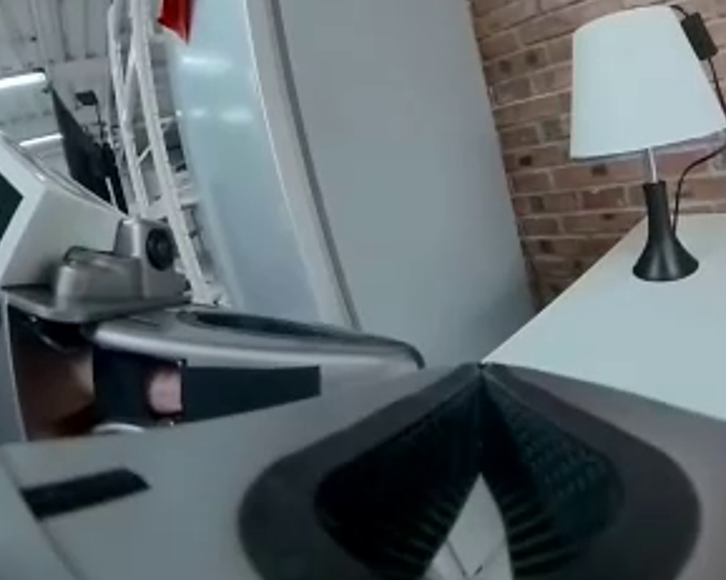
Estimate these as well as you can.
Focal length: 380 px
Operator: What distance separates the point at (702, 387) from the point at (717, 16) in centimeters?
Robot: 66.8 cm
Operator: Please tell me the depth of the point at (458, 397) as seen from the camera. In centimeters, please.
Robot: 10.0 cm
Operator: Check the photo: how much farther is the point at (526, 76) than the point at (609, 380) in centimeters?
Robot: 40.0 cm
Operator: What depth would a depth sensor at the camera report for the point at (197, 370) in centimeters?
Robot: 11.5 cm
Operator: What's the distance from my viewpoint to the point at (717, 16) in centimeters?
Robot: 35.4 cm
